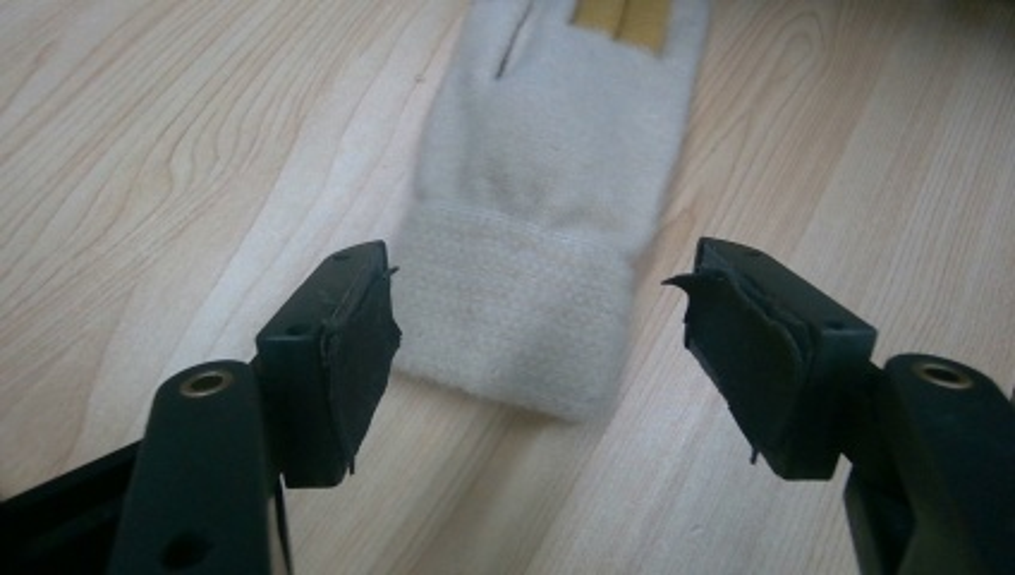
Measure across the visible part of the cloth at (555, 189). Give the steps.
True size ≈ 8.2 cm
Opposite edges: (421, 155), (657, 215)
Size in the image = sqrt((657 - 421)^2 + (215 - 155)^2) = 244 px
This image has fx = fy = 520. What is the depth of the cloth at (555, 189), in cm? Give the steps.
Distance from the camera = focal length * true size / size in the image = 520 * 8.2 / 244 = 17.5 cm
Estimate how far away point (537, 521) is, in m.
0.150
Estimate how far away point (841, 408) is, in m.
0.074
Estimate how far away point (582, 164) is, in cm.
16.7
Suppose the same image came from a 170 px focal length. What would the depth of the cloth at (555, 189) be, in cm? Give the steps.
Distance from the camera = focal length * true size / size in the image = 170 * 8.2 / 244 = 5.7 cm
